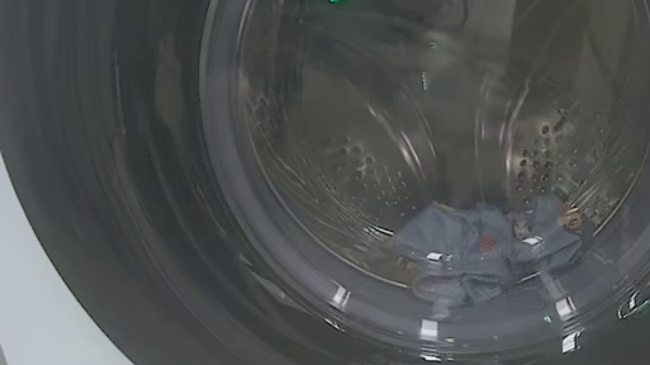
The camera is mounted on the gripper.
Prompt: Camera-to-surface at (53, 250) range (m)? Return JSON.
Response: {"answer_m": 0.391}

Prompt: Seen from the camera, which is farther off, the surface at (636, 303) or the surface at (72, 332)? Return JSON.
Response: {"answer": "surface at (72, 332)"}

Prompt: What is the depth value of the surface at (278, 330) (m)? Return JSON.
Response: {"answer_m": 0.405}

